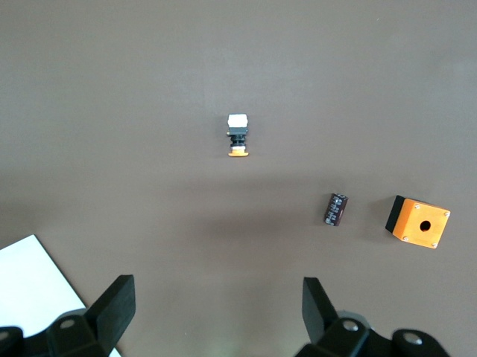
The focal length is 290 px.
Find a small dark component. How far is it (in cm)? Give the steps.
Location: (335, 208)
Opposite edges: (329, 225), (340, 194)
Span in pixels = sqrt((340 - 329)^2 + (225 - 194)^2) = 33 px
True span ≈ 6.6 cm
Depth = focal length * true span / span in pixels = 290 * 6.6 / 33 = 58.0 cm
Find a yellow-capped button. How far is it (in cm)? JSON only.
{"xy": [238, 134], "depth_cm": 54.5}
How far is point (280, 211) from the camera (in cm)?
60.0
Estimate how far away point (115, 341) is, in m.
0.125
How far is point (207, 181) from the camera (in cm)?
58.9
